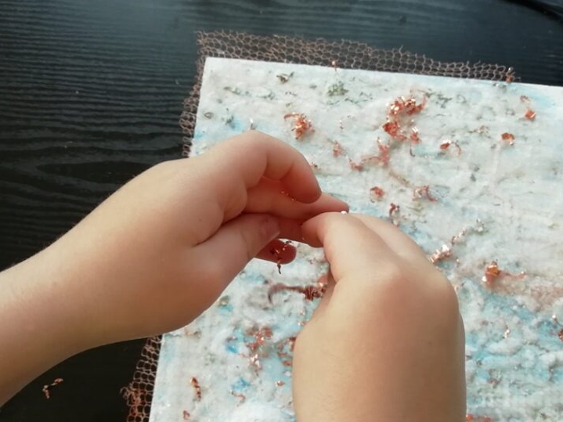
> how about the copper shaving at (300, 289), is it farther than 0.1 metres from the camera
Yes
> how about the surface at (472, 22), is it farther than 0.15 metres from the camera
Yes
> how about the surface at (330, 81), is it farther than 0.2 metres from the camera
Yes
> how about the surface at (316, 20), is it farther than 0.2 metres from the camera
Yes
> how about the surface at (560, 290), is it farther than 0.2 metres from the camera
Yes
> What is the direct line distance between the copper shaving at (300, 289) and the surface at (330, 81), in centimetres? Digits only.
10.0
